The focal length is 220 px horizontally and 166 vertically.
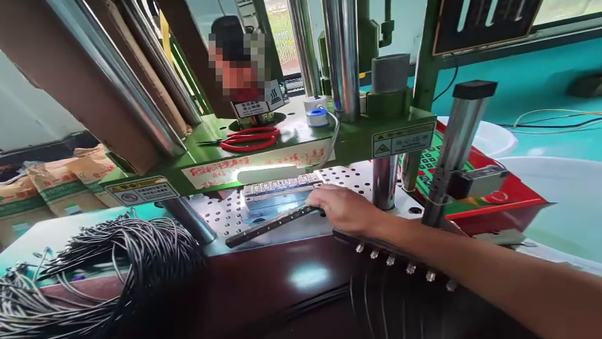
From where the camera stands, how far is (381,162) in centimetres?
38.5

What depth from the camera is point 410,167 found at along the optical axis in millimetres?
455

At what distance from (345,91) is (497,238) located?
501 millimetres

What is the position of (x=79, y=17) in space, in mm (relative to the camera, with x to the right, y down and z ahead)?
(-212, -193, 173)

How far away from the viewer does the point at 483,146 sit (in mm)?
1169

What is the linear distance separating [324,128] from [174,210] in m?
0.309

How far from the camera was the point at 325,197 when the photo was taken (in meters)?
0.360

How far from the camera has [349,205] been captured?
331 millimetres

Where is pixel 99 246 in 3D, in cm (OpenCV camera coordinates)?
(-44.9, 22.8, 45.9)

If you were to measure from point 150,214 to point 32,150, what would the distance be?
80.57 inches

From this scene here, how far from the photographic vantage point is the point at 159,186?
28.4cm

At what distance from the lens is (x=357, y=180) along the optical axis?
0.552 m

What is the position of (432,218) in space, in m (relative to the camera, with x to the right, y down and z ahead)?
(0.201, 0.099, 0.391)

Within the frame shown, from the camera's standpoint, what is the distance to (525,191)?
0.510 metres

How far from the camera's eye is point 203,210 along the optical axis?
20.30 inches
